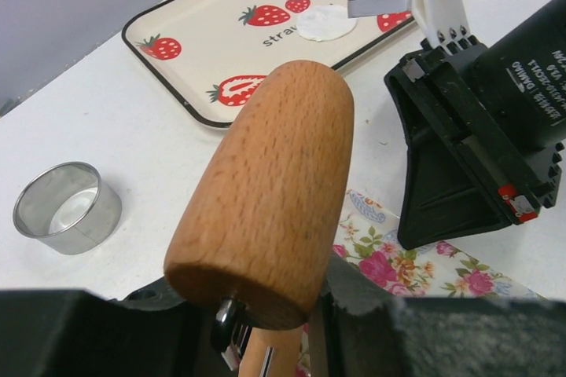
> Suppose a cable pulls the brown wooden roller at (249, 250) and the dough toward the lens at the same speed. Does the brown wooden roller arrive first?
yes
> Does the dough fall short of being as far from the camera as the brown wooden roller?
no
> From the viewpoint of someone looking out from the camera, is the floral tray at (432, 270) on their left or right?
right
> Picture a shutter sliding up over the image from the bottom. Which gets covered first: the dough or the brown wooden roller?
the brown wooden roller
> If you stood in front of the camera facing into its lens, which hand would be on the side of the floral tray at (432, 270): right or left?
left
